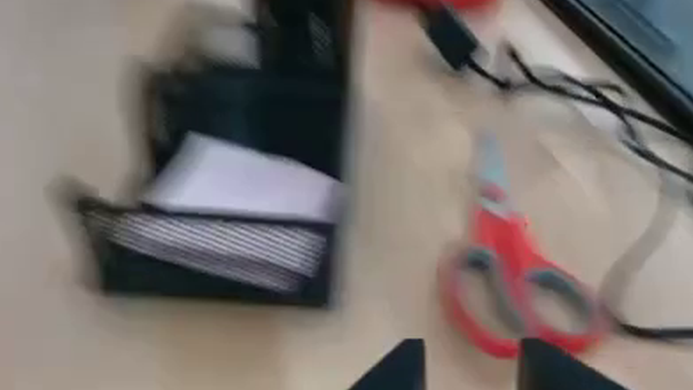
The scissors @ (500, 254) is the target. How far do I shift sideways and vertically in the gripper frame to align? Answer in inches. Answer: 1.3 to the right, then 1.6 down
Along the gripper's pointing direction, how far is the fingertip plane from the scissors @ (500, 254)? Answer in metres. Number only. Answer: 0.173
